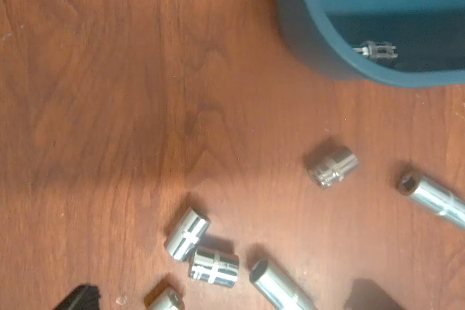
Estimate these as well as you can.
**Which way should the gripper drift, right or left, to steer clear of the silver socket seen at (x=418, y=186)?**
left

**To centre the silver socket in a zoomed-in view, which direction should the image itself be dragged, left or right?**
left

